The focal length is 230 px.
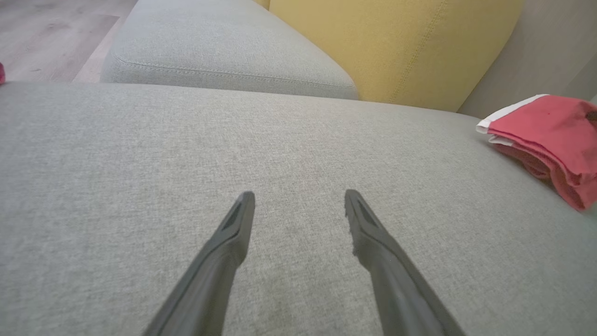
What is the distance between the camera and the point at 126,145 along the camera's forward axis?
0.159 m

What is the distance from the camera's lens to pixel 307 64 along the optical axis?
20.77 inches

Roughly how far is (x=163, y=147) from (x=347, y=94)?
49.5 cm

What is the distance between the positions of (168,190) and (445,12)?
1.985ft

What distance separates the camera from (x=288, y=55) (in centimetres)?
51.9

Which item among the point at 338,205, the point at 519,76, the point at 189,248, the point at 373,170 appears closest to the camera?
the point at 189,248

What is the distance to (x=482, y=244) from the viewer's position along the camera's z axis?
17.1 centimetres

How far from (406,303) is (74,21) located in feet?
7.167

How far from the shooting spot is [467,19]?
46.1cm

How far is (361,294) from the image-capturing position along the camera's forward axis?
0.121 metres

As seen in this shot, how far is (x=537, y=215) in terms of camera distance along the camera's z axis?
0.749 ft

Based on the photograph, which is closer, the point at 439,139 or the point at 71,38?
the point at 439,139

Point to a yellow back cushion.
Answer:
[396,47]

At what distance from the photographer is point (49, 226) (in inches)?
4.20

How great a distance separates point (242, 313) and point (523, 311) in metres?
0.178

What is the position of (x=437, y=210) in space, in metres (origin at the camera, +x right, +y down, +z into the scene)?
(0.115, 0.026, 0.186)

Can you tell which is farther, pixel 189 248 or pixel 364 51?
pixel 364 51

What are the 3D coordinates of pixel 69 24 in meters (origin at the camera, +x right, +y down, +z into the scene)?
(-1.393, -0.941, 1.281)
